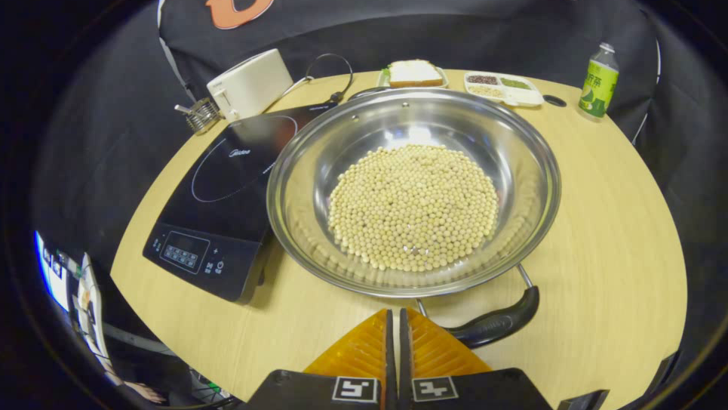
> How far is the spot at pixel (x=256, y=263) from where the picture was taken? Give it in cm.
Estimated at 21.3 centimetres.
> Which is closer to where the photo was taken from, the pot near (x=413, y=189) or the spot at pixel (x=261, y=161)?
The pot near (x=413, y=189) is nearer the lens.
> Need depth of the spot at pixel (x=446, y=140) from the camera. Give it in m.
That's 0.271 metres.
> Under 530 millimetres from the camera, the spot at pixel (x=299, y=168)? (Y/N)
Y.
